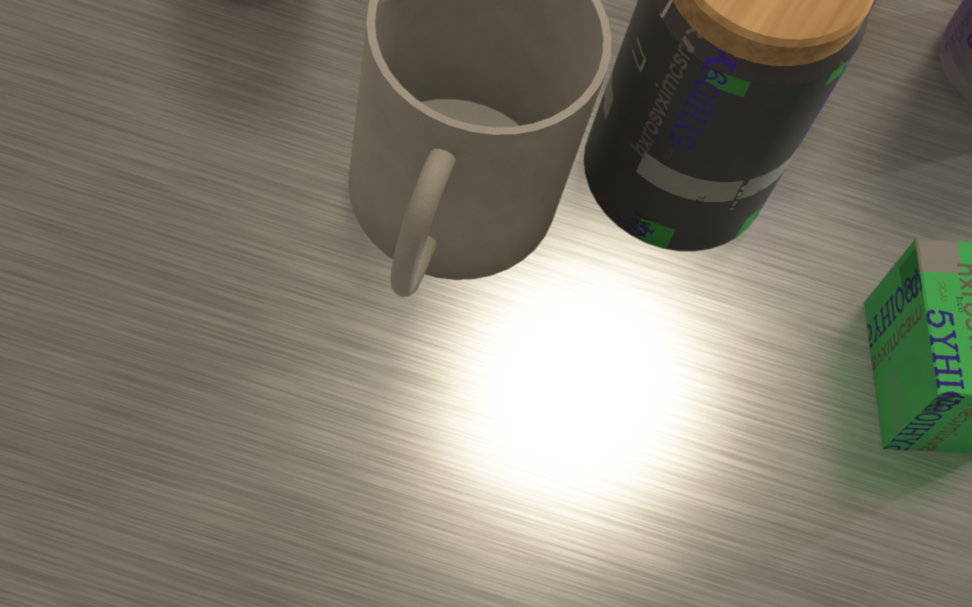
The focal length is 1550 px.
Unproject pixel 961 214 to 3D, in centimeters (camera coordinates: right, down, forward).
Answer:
(21.2, -4.0, 68.8)

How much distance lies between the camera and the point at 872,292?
0.65 metres

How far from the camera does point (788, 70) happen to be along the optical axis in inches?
21.32

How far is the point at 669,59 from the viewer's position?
0.56 meters

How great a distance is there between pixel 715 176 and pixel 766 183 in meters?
0.03

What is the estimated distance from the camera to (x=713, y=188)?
606mm

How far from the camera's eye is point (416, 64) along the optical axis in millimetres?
641

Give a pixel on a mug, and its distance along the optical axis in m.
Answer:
(471, 163), 0.557 m

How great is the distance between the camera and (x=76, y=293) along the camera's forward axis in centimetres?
61.2

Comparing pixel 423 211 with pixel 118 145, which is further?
pixel 118 145

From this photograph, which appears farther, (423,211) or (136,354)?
(136,354)

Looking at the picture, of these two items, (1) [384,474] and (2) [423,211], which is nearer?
(2) [423,211]

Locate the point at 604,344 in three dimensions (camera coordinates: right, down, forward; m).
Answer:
(0.049, 0.017, 0.635)

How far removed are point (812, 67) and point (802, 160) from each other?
0.15 m

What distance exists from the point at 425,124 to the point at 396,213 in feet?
0.23

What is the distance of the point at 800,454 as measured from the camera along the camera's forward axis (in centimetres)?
62.5

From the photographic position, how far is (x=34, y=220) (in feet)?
2.05

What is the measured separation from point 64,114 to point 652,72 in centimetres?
25.0
